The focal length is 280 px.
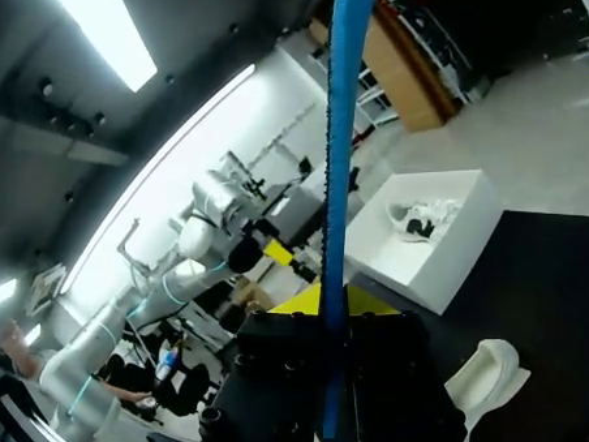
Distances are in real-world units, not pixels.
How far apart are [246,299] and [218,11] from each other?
13.534 ft

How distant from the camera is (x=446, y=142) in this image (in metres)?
2.593

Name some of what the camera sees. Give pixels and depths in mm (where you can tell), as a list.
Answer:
- shoe [489, 373]: 295 mm
- white shoebox [431, 258]: 470 mm
- insole [340, 115]

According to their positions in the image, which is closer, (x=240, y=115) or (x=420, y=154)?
(x=420, y=154)

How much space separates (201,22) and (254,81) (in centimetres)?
162.7

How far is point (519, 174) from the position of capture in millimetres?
1442

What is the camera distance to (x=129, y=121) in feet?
13.279

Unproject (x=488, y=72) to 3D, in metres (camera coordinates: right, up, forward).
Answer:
(2.472, 1.893, 2.536)

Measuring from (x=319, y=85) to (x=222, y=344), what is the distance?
15.094 feet

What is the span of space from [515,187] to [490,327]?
5.183ft

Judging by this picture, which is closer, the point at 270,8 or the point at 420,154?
the point at 420,154

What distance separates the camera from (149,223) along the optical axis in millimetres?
4648

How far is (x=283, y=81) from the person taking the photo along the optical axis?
15.531 ft

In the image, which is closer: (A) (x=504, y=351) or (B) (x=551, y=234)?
(A) (x=504, y=351)

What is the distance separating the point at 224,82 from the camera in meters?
4.549

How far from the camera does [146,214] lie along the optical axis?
4626 millimetres

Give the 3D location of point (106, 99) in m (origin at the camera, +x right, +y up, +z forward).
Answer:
(-2.718, 1.537, 2.924)

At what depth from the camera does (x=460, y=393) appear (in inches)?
12.37
